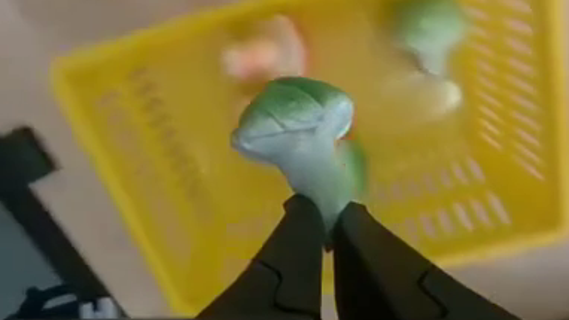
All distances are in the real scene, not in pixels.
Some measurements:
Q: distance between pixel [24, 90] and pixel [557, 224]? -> Roughly 21.9 cm
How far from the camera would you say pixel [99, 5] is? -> Roughly 19.1 cm
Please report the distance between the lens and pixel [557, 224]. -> Roughly 17.0 cm
